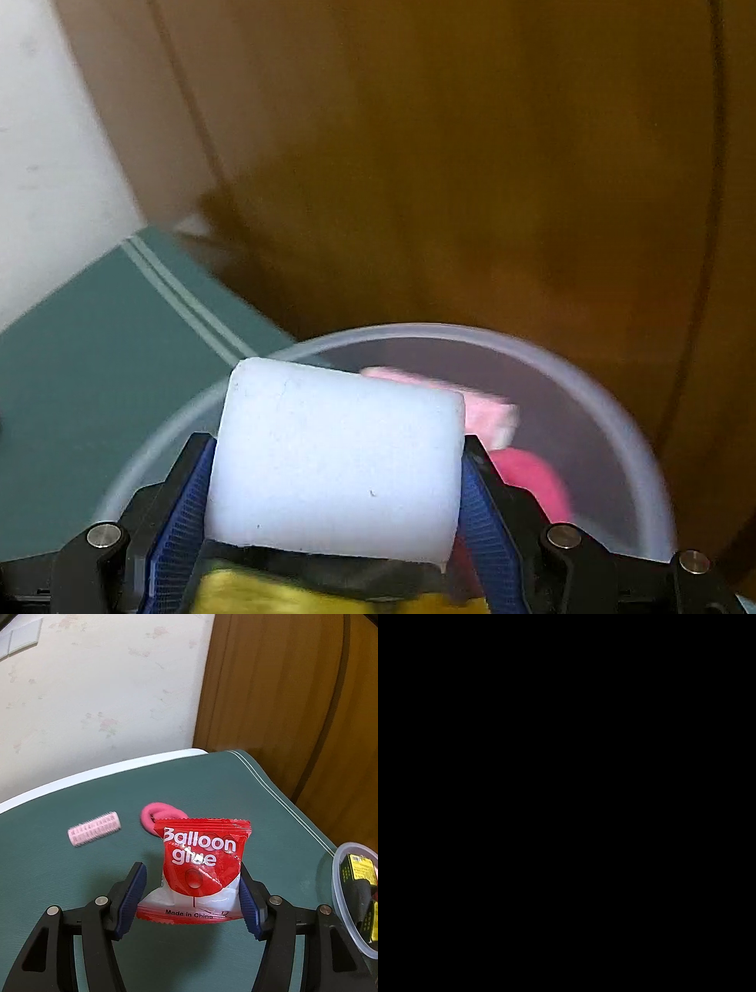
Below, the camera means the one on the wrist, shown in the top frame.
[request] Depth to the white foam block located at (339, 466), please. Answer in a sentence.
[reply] Seen from the camera, the white foam block located at (339, 466) lies at a depth of 101mm.
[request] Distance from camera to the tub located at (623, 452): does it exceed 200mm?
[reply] No.
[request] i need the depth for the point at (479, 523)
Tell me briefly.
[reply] The point at (479, 523) sits 92mm from the camera.
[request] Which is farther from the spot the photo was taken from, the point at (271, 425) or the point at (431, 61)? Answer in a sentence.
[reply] Comparing how far the point at (271, 425) and the point at (431, 61) are from the camera, the farther is the point at (431, 61).
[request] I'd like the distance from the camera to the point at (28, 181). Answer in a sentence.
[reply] Seen from the camera, the point at (28, 181) lies at a depth of 527mm.
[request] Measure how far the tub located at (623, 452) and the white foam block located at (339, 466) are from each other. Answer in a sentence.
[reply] distance from the tub located at (623, 452) to the white foam block located at (339, 466) is roughly 98mm
